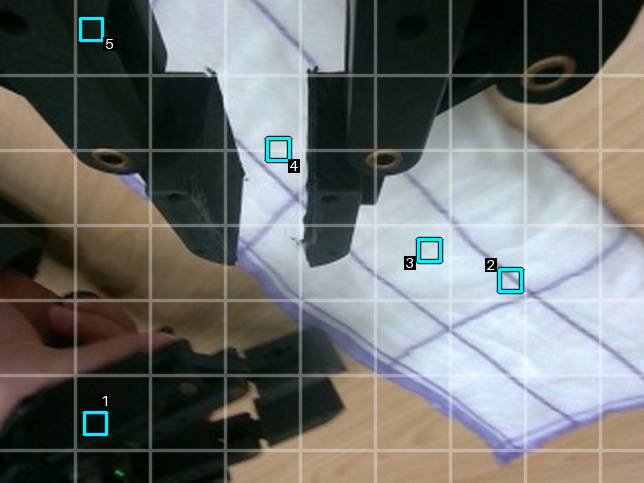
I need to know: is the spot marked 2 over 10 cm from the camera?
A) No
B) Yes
B) Yes
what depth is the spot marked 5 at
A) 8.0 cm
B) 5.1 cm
B) 5.1 cm
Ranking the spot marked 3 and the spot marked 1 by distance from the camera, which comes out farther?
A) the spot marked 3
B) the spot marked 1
A) the spot marked 3
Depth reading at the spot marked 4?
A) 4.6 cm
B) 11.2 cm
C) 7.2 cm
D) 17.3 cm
D) 17.3 cm
